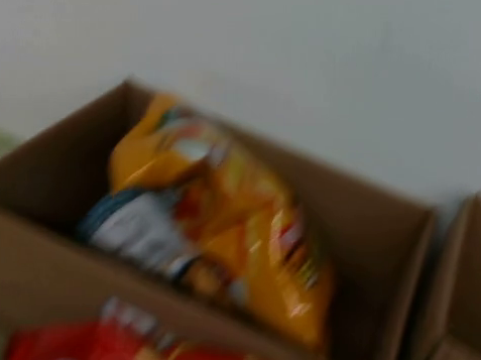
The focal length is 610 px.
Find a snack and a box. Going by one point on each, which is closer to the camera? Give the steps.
Snack: at (257, 259), depth ≈ 42.6 cm
Box: at (43, 186), depth ≈ 49.0 cm
Comparison: 42.6 < 49.0
Closer: snack
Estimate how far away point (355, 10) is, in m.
0.465
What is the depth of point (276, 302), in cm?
41.8
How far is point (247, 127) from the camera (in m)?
0.551
